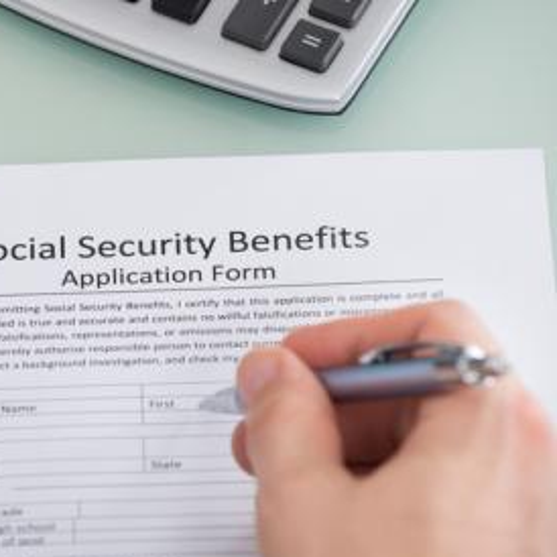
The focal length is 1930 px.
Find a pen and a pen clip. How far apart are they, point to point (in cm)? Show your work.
Pen: pixel (391, 375), depth ≈ 49.1 cm
Pen clip: pixel (446, 358), depth ≈ 48.4 cm
Gap across the image ≈ 1.3 cm
Depth gap = 49.1 - 48.4 = 0.7 cm
Distance = √(gap across the image² + depth gap²) = √(1.3² + 0.7²) = 1.5 cm
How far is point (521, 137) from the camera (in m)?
0.601
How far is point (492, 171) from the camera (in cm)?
58.7
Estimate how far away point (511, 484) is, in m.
0.480
